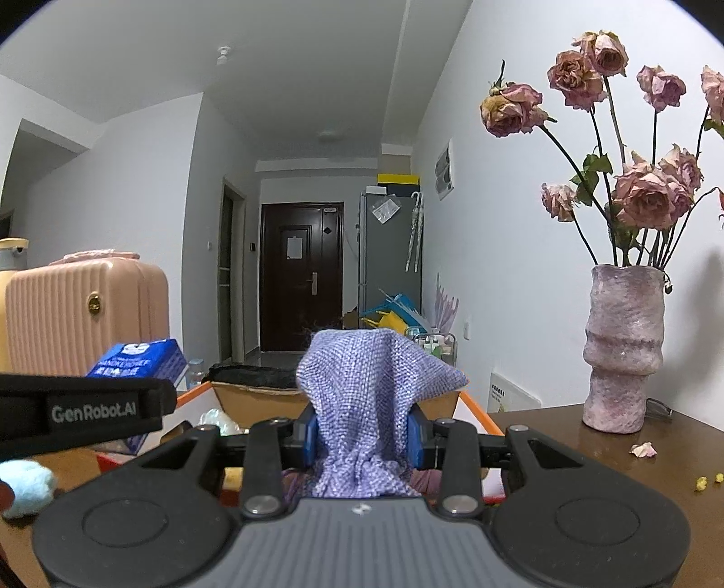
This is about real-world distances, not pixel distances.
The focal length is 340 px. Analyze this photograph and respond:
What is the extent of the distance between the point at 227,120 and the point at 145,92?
103.8cm

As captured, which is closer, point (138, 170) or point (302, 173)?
point (138, 170)

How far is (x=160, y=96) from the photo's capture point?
2076mm

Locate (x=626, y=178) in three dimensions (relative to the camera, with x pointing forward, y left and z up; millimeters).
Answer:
(227, -255, 143)

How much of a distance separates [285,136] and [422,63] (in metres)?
2.092

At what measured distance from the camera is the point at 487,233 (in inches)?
56.92

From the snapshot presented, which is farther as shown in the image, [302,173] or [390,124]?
[302,173]

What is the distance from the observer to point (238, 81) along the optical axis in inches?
83.81

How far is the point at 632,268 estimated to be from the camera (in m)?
0.334

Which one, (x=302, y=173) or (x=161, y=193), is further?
(x=302, y=173)

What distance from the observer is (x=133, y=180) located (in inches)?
87.85

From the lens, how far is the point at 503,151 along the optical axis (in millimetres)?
1177

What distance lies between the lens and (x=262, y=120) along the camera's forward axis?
115.18 inches

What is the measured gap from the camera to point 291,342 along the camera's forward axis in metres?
4.737

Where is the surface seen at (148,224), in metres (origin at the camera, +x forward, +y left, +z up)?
(2.293, 1.780, 0.852)

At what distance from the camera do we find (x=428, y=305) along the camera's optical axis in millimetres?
2638

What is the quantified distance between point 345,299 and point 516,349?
3.645 m

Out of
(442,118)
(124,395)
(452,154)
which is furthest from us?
(442,118)

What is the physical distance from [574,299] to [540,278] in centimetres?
20.9

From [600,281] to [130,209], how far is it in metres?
3.133

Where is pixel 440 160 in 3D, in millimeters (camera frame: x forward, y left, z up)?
(2109, -538, 1162)

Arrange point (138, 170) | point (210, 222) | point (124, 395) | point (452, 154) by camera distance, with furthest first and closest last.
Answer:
point (210, 222) → point (138, 170) → point (452, 154) → point (124, 395)

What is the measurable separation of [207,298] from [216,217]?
2.695 feet
